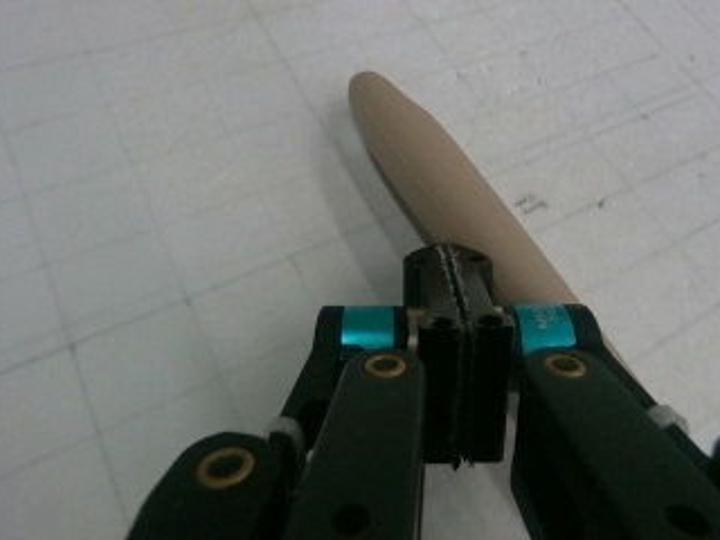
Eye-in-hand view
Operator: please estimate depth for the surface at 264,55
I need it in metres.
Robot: ~0.14 metres.
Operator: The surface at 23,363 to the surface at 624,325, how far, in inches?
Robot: ~5 inches.
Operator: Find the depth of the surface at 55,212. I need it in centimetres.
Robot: ~12 centimetres.
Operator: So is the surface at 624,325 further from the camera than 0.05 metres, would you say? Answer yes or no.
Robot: Yes.
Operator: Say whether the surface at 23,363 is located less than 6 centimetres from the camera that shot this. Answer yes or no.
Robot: No.
